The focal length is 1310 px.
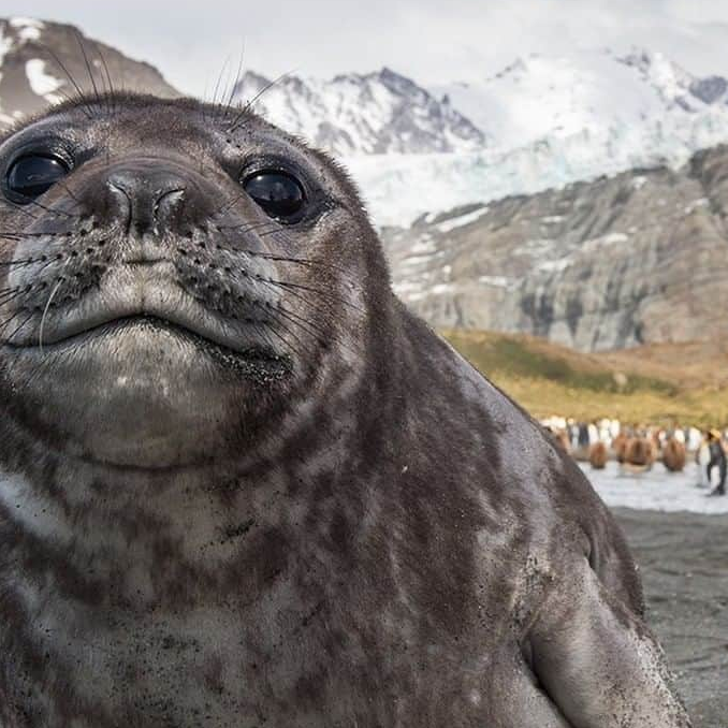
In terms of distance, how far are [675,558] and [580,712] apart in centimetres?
610

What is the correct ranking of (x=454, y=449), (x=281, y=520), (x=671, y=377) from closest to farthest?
(x=281, y=520)
(x=454, y=449)
(x=671, y=377)

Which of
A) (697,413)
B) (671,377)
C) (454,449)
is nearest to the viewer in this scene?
(454,449)

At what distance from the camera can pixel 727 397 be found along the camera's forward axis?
1769 inches

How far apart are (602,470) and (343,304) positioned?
77.7 feet

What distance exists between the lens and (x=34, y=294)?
2.24m

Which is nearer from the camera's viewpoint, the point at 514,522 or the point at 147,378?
the point at 147,378

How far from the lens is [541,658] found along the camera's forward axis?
116 inches

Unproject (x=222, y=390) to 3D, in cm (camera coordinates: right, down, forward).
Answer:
(-24, 4, 222)

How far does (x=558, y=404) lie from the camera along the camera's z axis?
1785 inches

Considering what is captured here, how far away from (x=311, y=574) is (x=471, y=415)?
86 cm

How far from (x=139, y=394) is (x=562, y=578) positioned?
1320mm

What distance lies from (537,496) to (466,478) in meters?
0.29

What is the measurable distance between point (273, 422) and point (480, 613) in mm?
751

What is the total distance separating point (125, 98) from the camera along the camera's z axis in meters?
3.01

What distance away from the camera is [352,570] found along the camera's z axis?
2596mm

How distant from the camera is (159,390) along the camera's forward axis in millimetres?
2128

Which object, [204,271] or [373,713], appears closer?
[204,271]

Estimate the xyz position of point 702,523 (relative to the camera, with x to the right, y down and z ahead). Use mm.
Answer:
(3328, 1568, 12932)

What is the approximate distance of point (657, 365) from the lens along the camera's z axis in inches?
2269

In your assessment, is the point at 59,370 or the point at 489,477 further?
the point at 489,477

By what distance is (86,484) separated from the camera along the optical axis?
235cm

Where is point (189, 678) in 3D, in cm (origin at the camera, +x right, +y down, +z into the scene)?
(-33, 59, 245)
